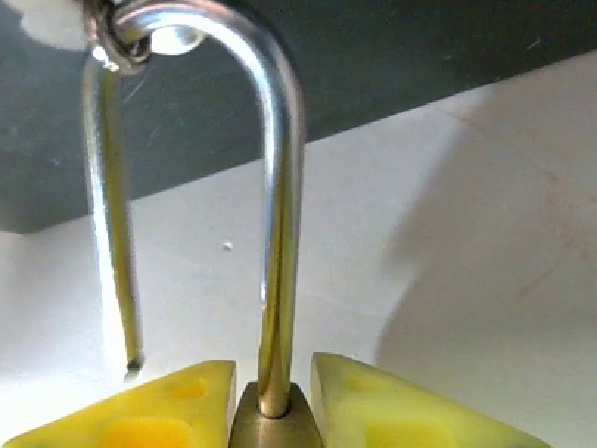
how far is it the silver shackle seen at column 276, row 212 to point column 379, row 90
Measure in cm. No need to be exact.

4 centimetres

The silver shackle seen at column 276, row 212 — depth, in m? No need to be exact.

Around 0.07 metres.

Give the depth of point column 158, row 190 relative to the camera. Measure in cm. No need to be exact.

I'd estimate 13 centimetres.

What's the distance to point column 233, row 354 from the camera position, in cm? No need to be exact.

The camera is 11 centimetres from point column 233, row 354.

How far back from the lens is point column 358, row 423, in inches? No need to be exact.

Depth: 3 inches.

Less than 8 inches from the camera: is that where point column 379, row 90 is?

Yes

